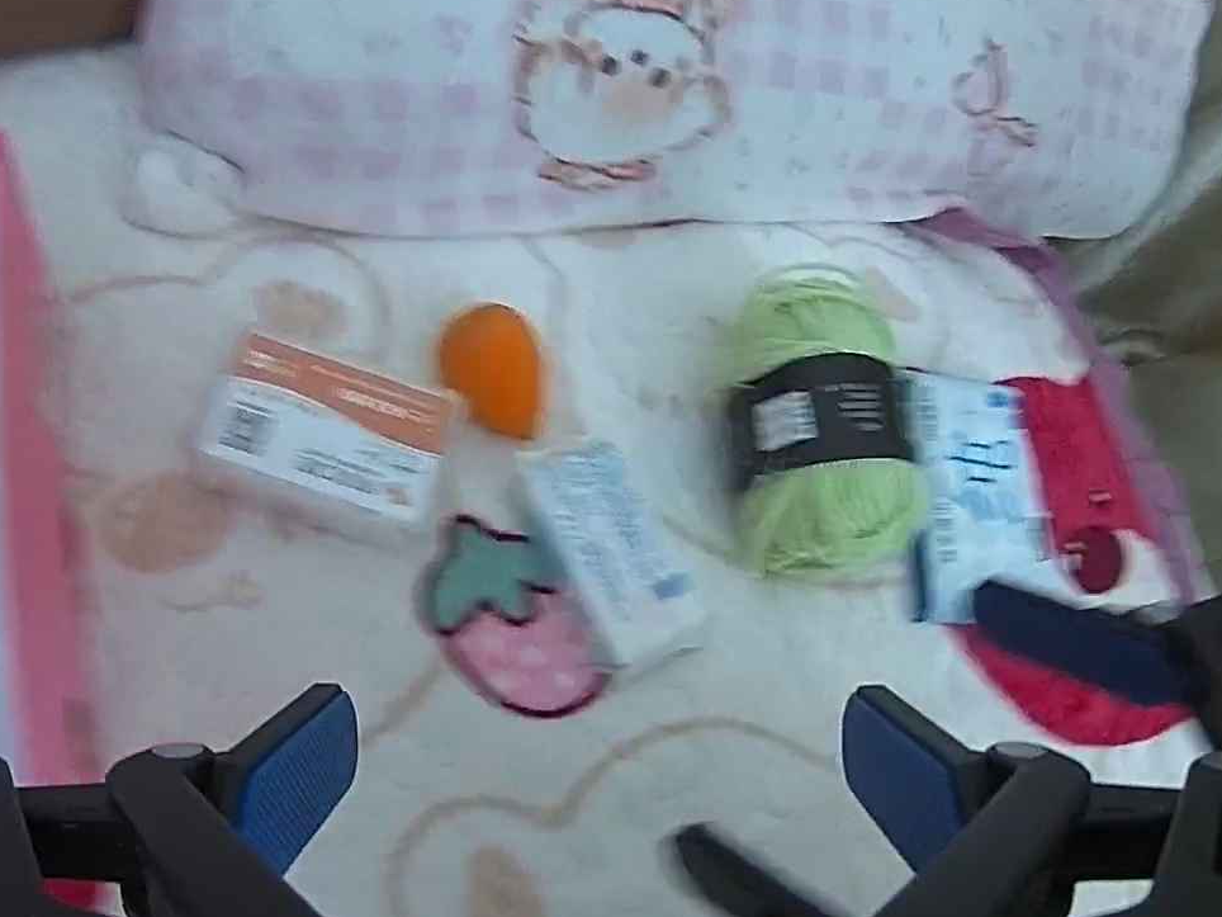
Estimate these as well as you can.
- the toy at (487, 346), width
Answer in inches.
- Approximately 1.5 in.
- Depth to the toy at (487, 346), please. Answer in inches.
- Approximately 13.9 in.
